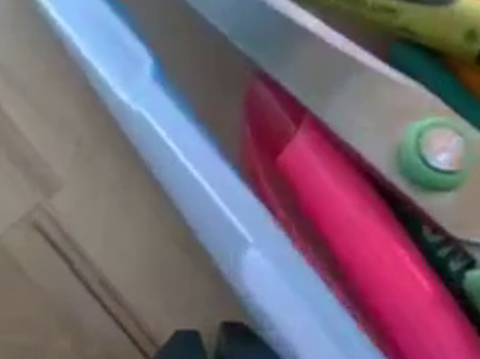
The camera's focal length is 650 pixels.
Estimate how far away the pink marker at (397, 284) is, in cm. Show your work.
True span ≈ 1.2 cm
Edge pixels: (356, 316), (429, 262)
Span in the image = √((429 - 356)² + (316 - 262)²) = 91 px
Depth = focal length × true span / span in the image = 650 × 1.2 / 91 = 8.6 cm
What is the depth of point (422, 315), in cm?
8.2
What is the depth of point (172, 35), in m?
0.11
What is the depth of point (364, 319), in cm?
8.7
